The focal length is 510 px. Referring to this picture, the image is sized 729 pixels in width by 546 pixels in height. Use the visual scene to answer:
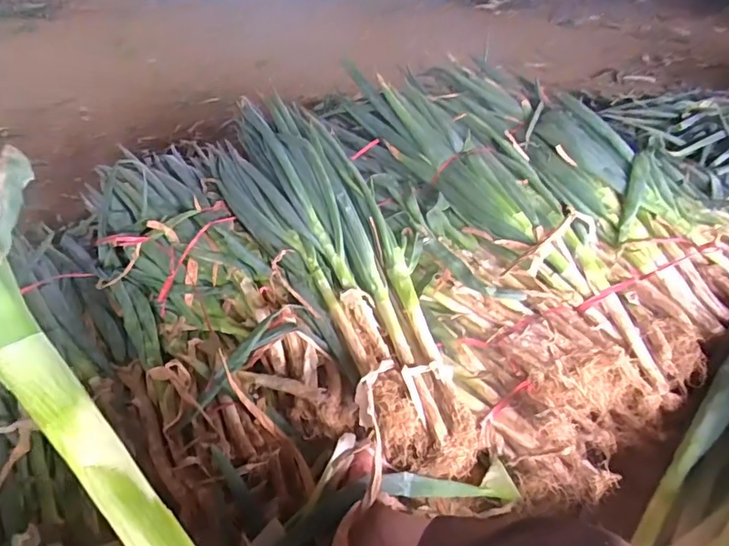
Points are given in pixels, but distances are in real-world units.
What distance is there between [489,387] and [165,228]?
82.0 centimetres

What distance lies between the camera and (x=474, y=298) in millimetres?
1106

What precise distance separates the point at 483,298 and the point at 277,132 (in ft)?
2.15

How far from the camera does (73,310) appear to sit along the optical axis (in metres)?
1.17

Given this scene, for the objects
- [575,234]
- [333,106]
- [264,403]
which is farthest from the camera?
[333,106]

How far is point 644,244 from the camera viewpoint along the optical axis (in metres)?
1.26

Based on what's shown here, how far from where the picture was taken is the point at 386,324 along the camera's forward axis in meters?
1.04

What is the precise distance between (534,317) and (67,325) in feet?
3.32

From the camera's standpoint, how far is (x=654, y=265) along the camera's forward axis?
124.8 cm

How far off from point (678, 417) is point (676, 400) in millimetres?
31

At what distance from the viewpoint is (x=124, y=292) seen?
1.17 m

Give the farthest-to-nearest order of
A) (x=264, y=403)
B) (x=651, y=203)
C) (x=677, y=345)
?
(x=651, y=203) → (x=677, y=345) → (x=264, y=403)

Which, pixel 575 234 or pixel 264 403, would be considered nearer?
pixel 264 403

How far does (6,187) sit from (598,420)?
1.06 meters

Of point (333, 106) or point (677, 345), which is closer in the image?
point (677, 345)

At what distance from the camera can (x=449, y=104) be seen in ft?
4.94

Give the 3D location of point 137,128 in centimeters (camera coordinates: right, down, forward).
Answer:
(-106.9, -67.9, 236.1)

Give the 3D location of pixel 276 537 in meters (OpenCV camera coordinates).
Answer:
(-0.133, 0.399, 0.765)

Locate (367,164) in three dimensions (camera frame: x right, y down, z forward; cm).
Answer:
(0.8, -29.5, 138.2)

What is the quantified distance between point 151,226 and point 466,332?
0.78 m

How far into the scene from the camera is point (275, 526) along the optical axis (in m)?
0.78

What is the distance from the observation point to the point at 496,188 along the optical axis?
4.036 feet

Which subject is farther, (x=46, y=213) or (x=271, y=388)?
(x=46, y=213)
